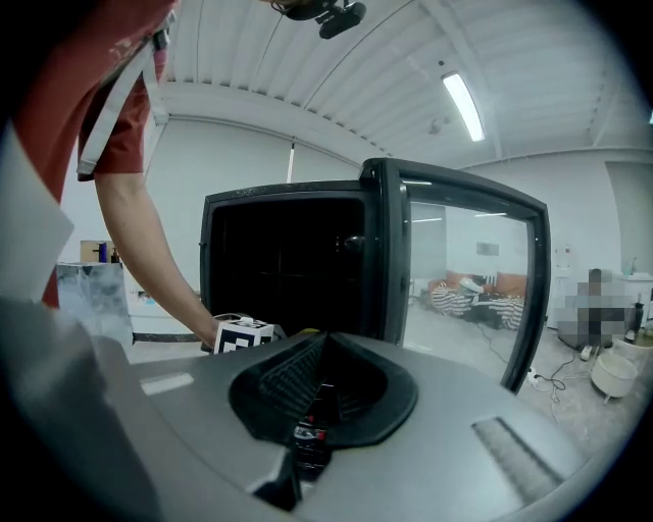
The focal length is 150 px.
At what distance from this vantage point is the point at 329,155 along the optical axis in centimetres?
225.4

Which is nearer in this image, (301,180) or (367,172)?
(367,172)

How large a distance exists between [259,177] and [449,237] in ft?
6.75

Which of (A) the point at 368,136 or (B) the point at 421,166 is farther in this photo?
(A) the point at 368,136

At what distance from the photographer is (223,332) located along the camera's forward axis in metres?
0.18

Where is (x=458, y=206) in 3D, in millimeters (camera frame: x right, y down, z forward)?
(200, -77, 189)

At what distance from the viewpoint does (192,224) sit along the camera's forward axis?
1295 mm

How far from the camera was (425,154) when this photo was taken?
234.4 centimetres

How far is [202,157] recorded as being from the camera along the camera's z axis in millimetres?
1274

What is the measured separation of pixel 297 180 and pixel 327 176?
527 millimetres

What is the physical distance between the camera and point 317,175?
85.12 inches

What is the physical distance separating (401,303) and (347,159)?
2.90 meters

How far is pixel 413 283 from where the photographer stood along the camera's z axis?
0.630 ft

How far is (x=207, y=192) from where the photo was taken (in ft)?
4.46

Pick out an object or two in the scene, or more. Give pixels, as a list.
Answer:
- fridge (286, 255)

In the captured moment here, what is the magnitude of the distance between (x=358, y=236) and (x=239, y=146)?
2.15 meters

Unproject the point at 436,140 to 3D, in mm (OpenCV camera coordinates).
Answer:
(1812, -1964, 1902)
